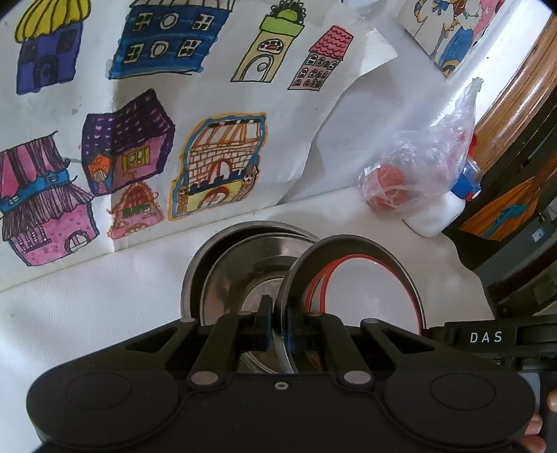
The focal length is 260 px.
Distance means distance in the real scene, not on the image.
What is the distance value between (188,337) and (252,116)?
0.524ft

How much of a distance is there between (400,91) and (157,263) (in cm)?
33.0

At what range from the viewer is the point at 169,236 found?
225mm

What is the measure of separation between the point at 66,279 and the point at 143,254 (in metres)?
0.075

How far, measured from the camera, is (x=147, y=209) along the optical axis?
0.603ft

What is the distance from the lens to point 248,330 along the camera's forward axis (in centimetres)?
10.0

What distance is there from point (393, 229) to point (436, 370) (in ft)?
1.199

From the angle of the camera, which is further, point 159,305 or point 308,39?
point 159,305

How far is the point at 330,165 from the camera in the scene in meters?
0.318

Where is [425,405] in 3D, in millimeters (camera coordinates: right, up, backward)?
(33, -37, -43)

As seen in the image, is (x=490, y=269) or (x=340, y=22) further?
(x=490, y=269)

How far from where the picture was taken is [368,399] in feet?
0.162

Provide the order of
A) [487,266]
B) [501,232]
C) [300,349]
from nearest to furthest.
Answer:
[300,349] → [501,232] → [487,266]

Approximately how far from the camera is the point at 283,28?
121 mm

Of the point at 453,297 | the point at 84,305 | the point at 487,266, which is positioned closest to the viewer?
the point at 84,305

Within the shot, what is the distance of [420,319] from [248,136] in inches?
7.62

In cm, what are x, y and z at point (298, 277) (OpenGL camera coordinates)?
(1.0, -2.1, -15.0)

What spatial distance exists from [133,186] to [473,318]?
0.513m

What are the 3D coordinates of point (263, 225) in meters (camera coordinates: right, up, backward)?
(-0.016, 0.013, -0.241)

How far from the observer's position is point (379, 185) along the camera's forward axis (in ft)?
1.163

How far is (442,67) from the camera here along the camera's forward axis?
25.5 cm

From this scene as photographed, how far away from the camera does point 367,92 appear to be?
0.231m
